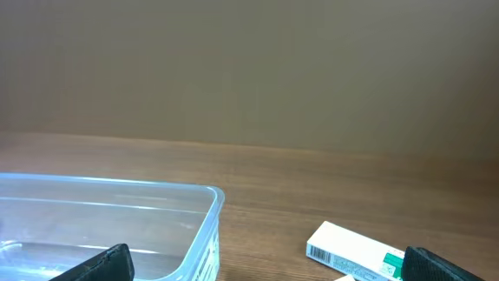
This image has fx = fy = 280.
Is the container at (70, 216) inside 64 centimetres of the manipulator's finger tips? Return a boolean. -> true
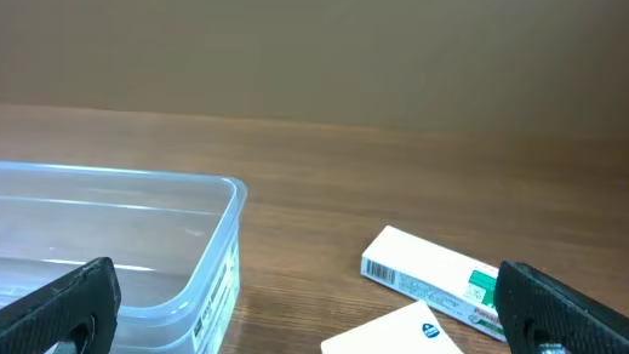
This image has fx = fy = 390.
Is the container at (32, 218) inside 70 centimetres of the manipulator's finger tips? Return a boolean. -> true
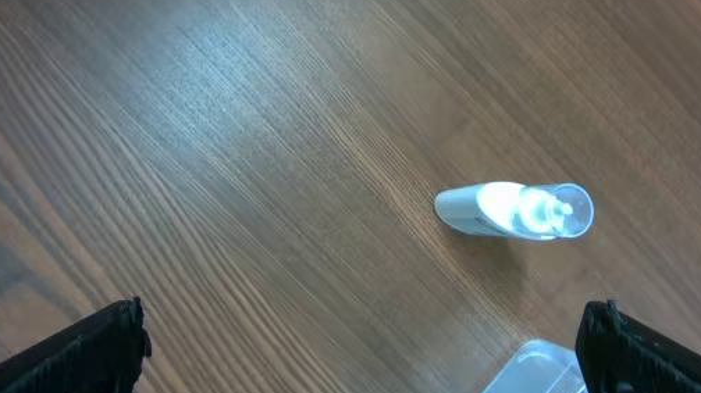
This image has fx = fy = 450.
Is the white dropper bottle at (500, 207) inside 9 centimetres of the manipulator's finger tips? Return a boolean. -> false
